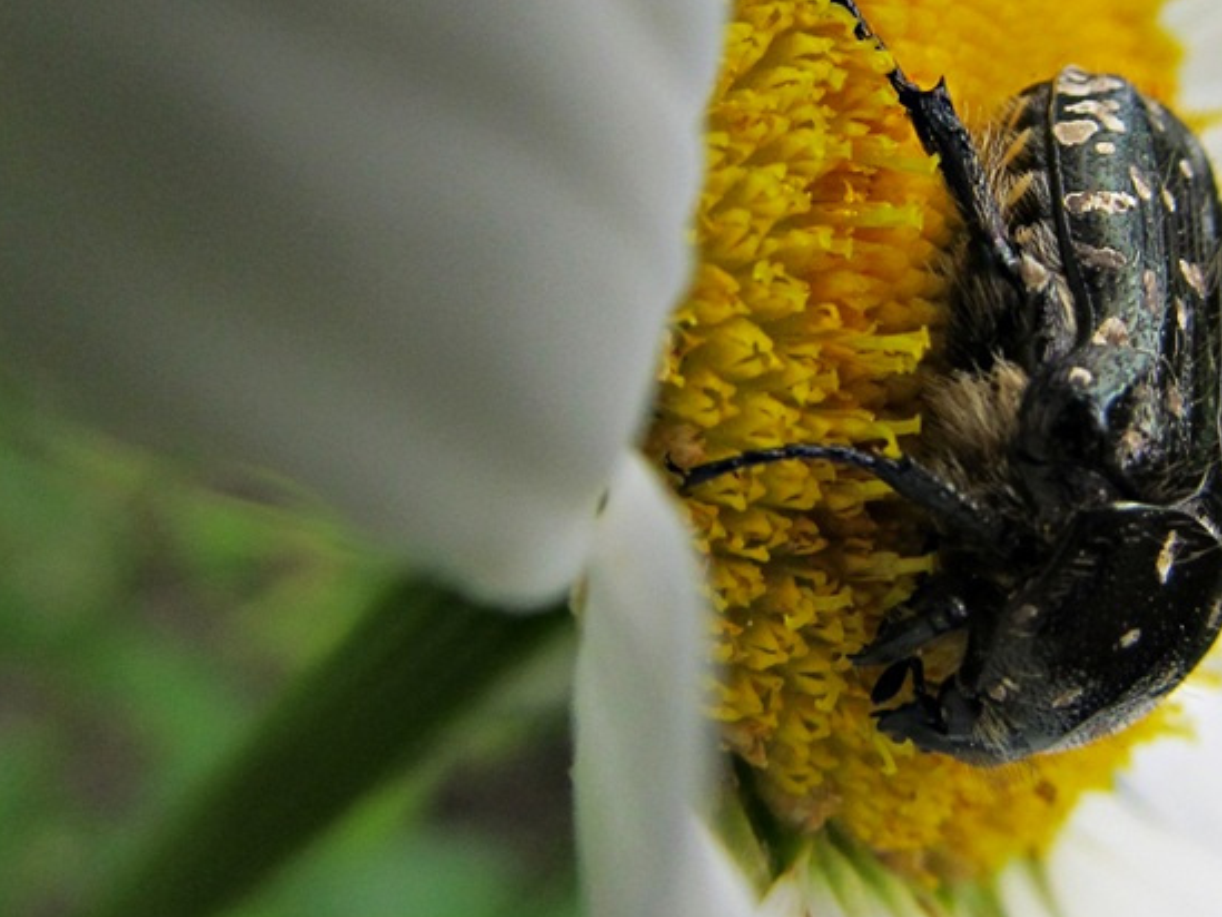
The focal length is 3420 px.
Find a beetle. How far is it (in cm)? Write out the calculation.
Pixel: (1062, 417)
Opposite edges: (1053, 751), (1062, 76)
Size in pixels = √((1062 − 1053)² + (751 − 76)²) = 675 px
True size ≈ 1.0 cm
Distance = focal length × true size ÷ size in pixels = 3420 × 1.0 ÷ 675 = 5.1 cm
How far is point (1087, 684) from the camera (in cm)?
5.1
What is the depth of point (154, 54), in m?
0.035
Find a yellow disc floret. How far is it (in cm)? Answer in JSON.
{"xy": [869, 263], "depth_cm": 5.0}
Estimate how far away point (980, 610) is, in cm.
5.0
